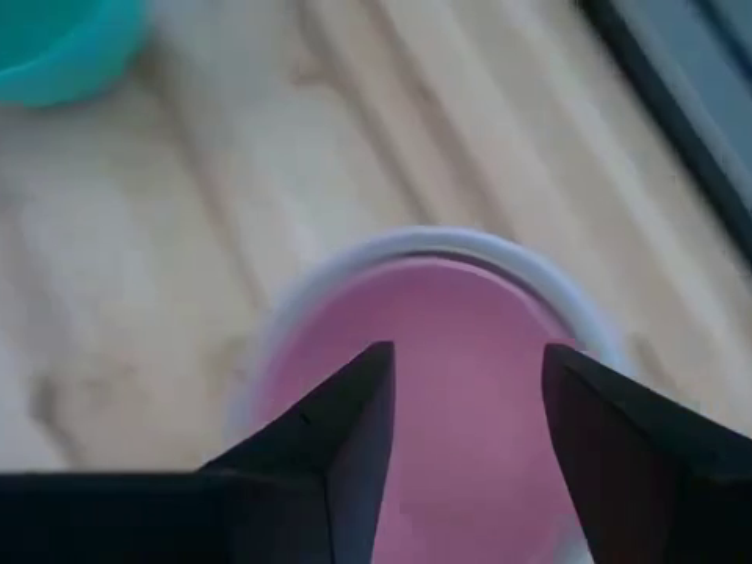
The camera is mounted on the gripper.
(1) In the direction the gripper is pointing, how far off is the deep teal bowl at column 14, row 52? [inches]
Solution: 10.4 inches forward.
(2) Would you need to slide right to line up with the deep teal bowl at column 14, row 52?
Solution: No.
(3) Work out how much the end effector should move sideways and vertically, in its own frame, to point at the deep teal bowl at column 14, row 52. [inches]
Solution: 10.8 inches left, 3.1 inches up.
